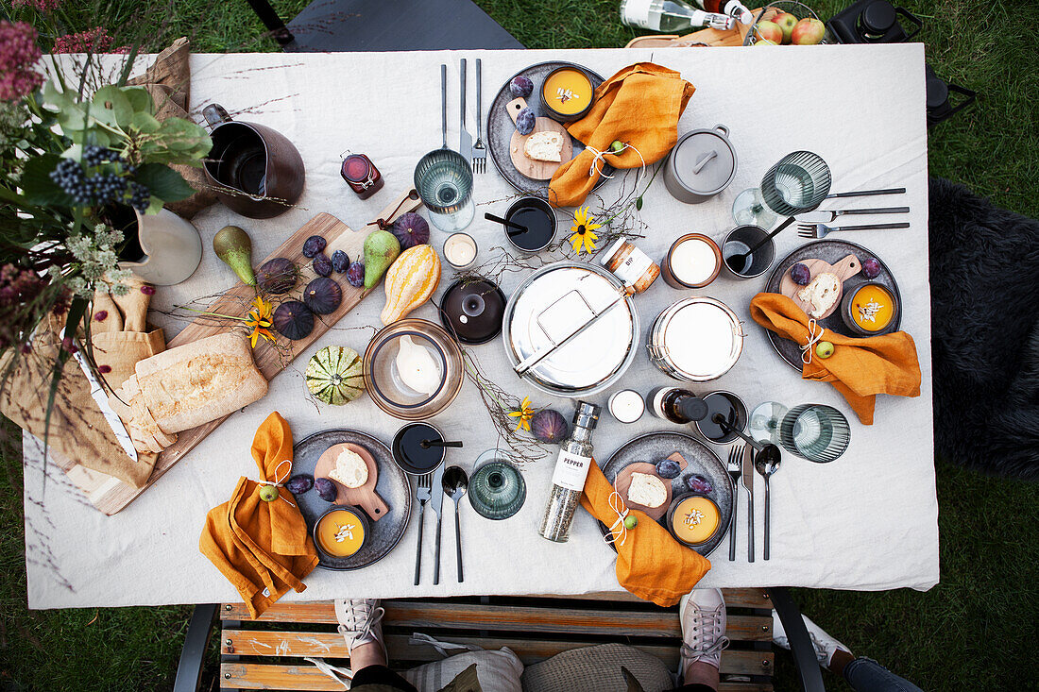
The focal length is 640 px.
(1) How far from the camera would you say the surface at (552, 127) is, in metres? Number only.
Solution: 1.175
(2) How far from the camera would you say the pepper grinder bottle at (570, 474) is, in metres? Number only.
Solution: 1.086
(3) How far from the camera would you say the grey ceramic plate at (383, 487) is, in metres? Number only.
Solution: 1.152
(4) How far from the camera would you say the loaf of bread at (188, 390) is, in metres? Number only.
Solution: 1.092
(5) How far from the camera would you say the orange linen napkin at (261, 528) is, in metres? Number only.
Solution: 1.097
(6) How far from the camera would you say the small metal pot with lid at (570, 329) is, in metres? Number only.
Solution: 1.063
